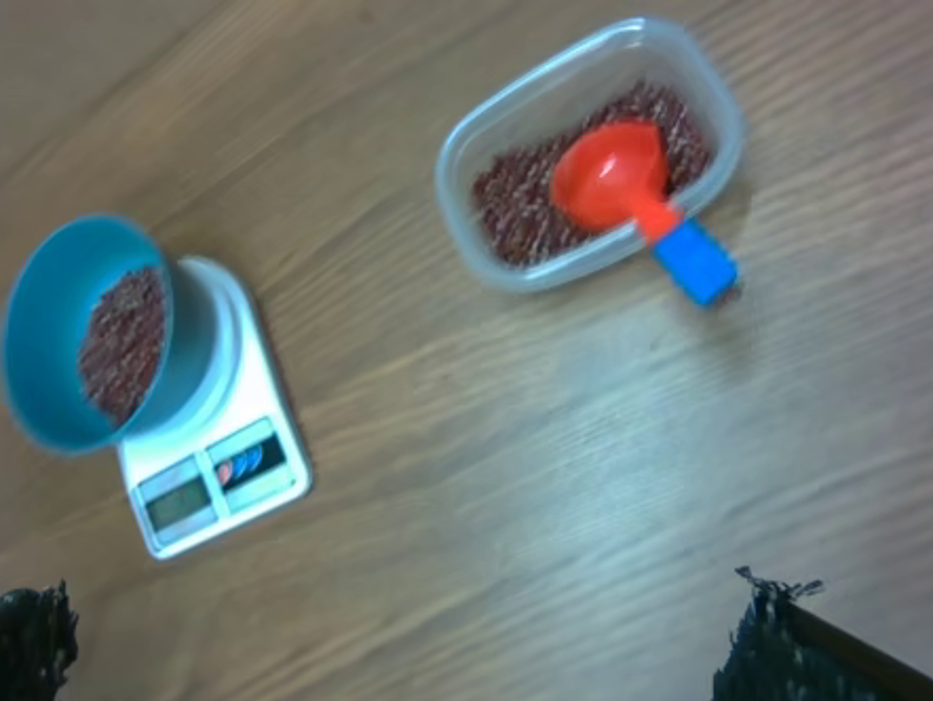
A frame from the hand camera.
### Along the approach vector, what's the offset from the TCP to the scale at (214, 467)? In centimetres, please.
36.8 centimetres

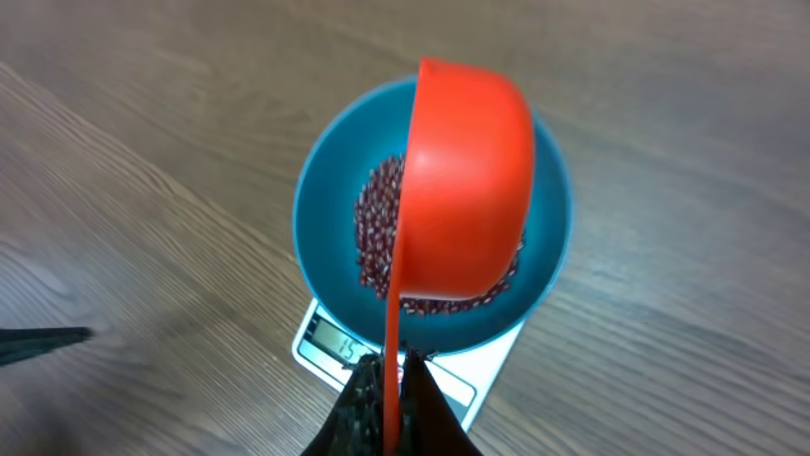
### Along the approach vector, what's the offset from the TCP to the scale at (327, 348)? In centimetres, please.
18.7 centimetres

